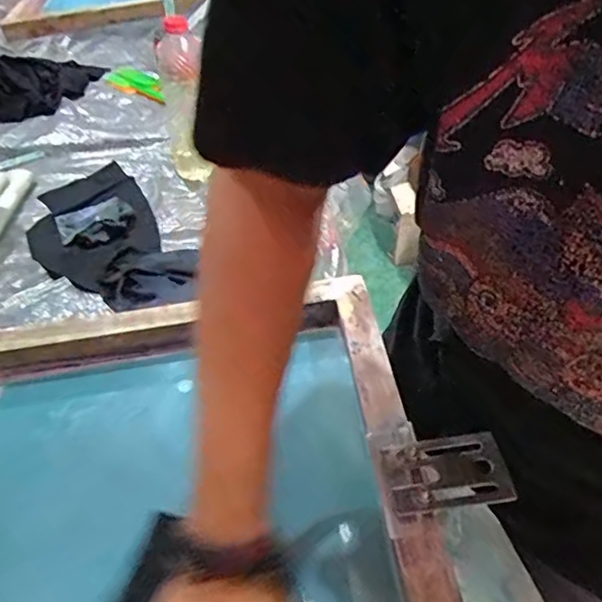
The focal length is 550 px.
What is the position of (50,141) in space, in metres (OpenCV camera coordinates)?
(-0.455, -0.289, 0.977)

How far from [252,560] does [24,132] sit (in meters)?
0.945

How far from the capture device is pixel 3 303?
2.172 feet

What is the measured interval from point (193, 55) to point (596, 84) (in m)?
0.664

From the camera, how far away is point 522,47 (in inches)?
7.60

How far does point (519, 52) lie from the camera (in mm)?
195

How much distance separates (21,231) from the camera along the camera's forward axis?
78.6 cm

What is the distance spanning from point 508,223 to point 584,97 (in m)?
0.067

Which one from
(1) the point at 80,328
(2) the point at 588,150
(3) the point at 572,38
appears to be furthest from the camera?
(1) the point at 80,328

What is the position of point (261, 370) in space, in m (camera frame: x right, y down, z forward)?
(-0.027, 0.047, 0.374)

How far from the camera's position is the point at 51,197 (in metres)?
0.841

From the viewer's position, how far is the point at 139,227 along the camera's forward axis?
30.27 inches

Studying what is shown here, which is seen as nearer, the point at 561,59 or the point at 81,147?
the point at 561,59

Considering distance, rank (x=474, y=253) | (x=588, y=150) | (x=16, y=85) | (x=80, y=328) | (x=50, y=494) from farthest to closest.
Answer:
1. (x=16, y=85)
2. (x=80, y=328)
3. (x=50, y=494)
4. (x=474, y=253)
5. (x=588, y=150)

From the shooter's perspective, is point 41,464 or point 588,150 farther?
point 41,464

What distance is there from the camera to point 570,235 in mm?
233

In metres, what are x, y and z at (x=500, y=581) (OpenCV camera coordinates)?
(0.147, 0.207, 0.417)

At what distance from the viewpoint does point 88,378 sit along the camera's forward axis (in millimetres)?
541

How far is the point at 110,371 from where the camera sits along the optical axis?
21.40 inches

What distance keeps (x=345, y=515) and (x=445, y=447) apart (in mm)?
95

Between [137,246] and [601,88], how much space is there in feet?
2.087

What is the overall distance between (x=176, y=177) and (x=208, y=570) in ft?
2.143

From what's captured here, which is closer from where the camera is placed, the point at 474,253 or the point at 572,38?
the point at 572,38
